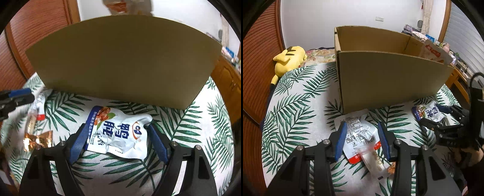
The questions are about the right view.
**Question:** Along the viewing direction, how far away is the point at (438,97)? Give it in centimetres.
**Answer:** 24.4 cm.

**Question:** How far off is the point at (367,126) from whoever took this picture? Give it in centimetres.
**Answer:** 14.9 cm.

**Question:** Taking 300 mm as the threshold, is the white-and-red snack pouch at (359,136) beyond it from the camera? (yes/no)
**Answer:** No.

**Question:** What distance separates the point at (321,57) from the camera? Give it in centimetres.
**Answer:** 84.8 cm.

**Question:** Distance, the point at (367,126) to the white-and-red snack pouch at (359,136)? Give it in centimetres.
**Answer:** 2.3 cm.

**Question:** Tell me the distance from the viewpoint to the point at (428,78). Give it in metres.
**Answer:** 0.151 m.

